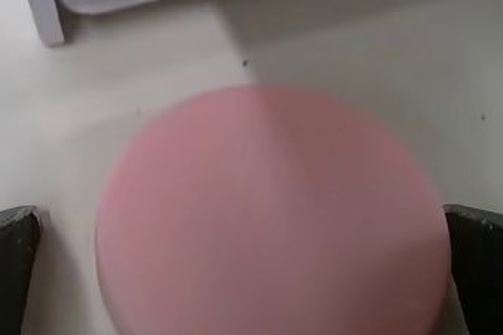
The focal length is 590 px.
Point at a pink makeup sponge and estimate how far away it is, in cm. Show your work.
Position in the image: (271, 237)
Edge pixels: (113, 174), (431, 333)
Size in pixels = √((431 − 113)² + (333 − 174)²) = 356 px
True size ≈ 5.0 cm
Depth = focal length × true size / size in pixels = 590 × 5.0 / 356 = 8.3 cm
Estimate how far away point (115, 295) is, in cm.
8.0
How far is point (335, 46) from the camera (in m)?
0.127
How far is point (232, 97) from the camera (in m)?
0.096
